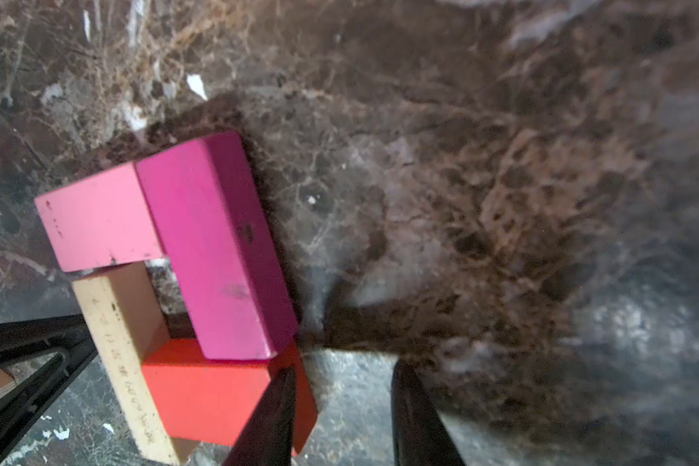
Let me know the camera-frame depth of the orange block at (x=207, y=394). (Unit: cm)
Depth: 10.9 centimetres.

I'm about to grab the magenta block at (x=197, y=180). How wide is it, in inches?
Looks like 1.2 inches.

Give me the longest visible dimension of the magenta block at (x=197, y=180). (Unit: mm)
Roughly 59 millimetres.

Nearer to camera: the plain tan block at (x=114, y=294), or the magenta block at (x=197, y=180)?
Pretty sure it's the magenta block.

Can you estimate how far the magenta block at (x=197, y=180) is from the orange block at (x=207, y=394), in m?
My estimate is 0.067 metres.

